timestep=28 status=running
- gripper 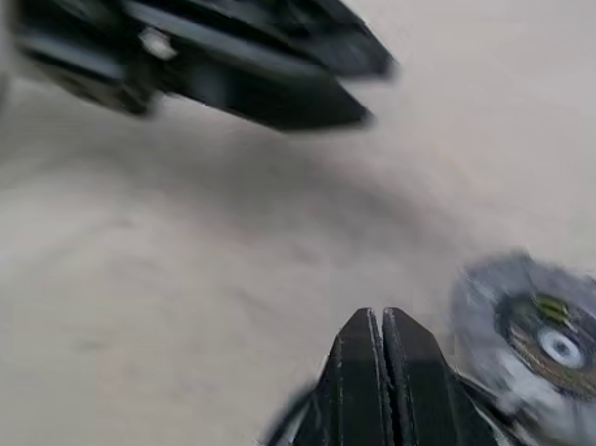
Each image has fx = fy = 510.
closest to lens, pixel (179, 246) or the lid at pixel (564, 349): lid at pixel (564, 349)
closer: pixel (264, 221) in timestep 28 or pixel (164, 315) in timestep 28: pixel (164, 315) in timestep 28
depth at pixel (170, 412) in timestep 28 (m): 0.164
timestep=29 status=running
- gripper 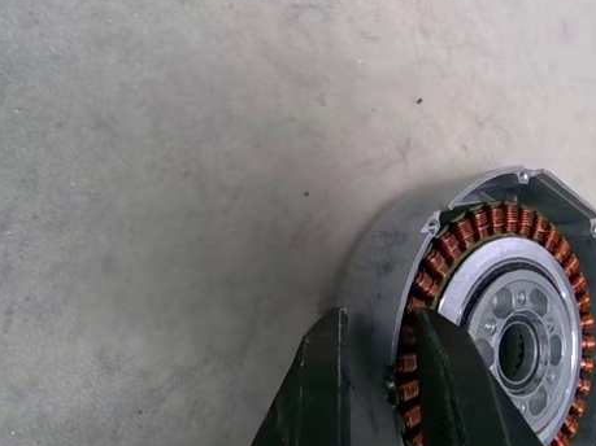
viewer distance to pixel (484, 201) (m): 0.116
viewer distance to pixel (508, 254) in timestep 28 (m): 0.211
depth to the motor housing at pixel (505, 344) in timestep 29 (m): 0.116
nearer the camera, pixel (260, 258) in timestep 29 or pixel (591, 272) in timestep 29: pixel (260, 258) in timestep 29
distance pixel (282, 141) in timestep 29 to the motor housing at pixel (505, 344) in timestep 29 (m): 0.069
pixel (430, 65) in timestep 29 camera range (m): 0.144
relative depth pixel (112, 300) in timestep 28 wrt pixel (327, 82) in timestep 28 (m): 0.039
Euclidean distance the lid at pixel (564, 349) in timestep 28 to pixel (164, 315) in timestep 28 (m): 0.143
